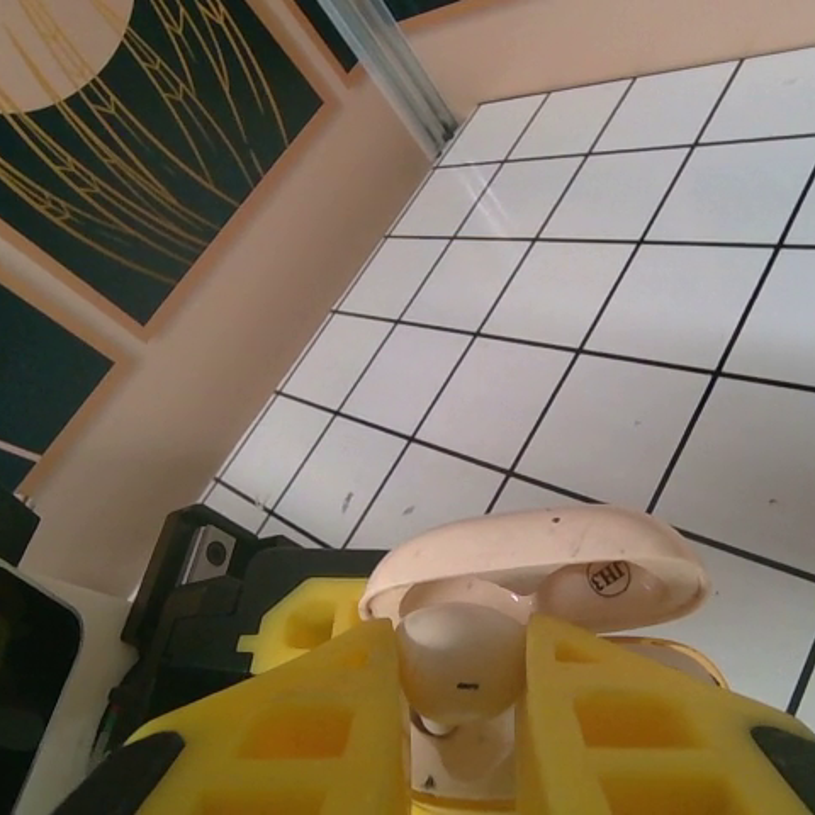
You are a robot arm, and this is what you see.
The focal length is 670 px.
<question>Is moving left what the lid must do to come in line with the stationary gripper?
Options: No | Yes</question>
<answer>Yes</answer>
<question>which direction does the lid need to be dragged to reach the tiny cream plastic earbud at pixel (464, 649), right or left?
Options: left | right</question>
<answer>left</answer>
